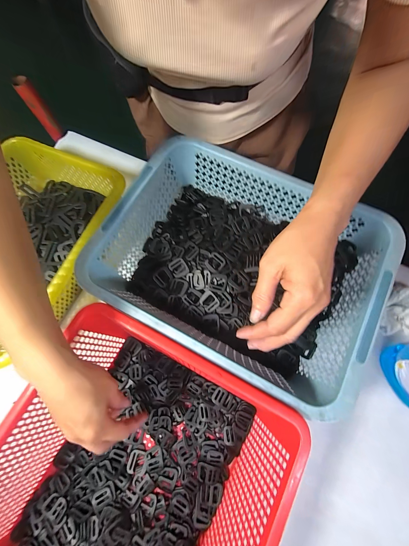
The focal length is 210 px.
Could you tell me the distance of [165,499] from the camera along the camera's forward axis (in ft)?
0.954

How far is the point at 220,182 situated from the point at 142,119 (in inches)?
9.33

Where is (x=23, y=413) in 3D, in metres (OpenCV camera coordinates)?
(-0.206, 0.161, 0.238)

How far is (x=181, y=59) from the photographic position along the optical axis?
21.2 cm

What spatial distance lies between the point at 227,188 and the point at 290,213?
0.121m

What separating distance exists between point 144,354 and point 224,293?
169mm

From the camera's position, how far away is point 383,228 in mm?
304

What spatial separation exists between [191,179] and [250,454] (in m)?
0.458

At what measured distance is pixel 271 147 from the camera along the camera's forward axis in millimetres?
439

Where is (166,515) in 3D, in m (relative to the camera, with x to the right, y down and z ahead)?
(-0.054, 0.348, 0.286)

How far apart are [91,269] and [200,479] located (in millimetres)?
342

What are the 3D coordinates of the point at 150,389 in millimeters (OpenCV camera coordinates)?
(-86, 188, 332)

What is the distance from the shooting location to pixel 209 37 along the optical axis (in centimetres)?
19.2

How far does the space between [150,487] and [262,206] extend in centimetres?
47.6

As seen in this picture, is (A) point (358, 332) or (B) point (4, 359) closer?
(A) point (358, 332)

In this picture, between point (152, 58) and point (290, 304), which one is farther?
point (152, 58)

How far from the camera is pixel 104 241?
1.029 ft

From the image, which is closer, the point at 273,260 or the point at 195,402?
the point at 273,260

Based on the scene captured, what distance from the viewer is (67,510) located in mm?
281

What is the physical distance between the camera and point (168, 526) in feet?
0.915

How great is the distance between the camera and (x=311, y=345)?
0.313m

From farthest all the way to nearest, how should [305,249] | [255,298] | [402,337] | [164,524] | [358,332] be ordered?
[402,337], [164,524], [358,332], [255,298], [305,249]

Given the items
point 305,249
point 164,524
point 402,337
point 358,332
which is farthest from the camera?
point 402,337
